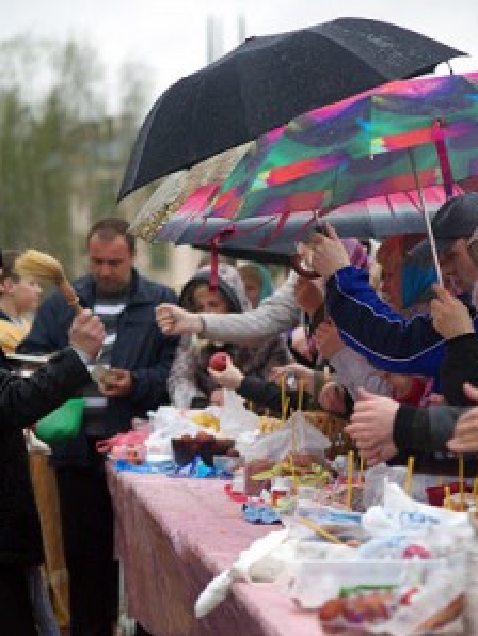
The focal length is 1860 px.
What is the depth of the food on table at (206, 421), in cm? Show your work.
Edges: (190, 415), (219, 428)
Real span ≈ 14.7 cm
Span in pixels = √((219 − 190)² + (428 − 415)²) = 32 px
Distance from the camera = focal length × real span ÷ span in pixels = 1860 × 14.7 ÷ 32 = 854.4 cm
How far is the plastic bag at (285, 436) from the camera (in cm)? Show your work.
Edges: (246, 462), (312, 423)
Real span ≈ 27.6 cm
Span in pixels = √((312 − 246)² + (462 − 423)²) = 77 px
Distance from the camera = focal length × real span ÷ span in pixels = 1860 × 27.6 ÷ 77 = 666.7 cm
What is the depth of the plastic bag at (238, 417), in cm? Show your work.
Edges: (235, 392), (235, 439)
Real span ≈ 21.5 cm
Span in pixels = 439 − 392 = 47 px
Distance from the camera = focal length × real span ÷ span in pixels = 1860 × 21.5 ÷ 47 = 850.9 cm
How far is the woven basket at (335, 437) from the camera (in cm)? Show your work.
Edges: (320, 410), (344, 455)
Real span ≈ 18.9 cm
Span in pixels = √((344 − 320)² + (455 − 410)²) = 51 px
Distance from the camera = focal length × real span ÷ span in pixels = 1860 × 18.9 ÷ 51 = 689.3 cm
